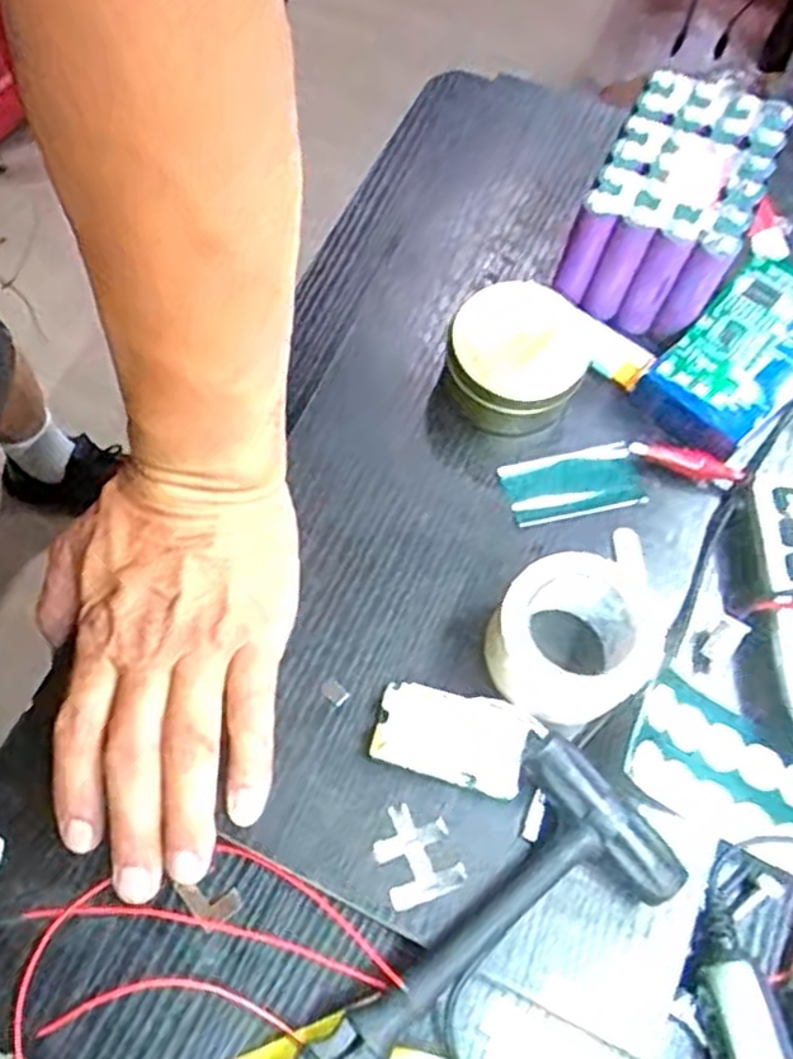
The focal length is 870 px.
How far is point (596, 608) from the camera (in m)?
0.346
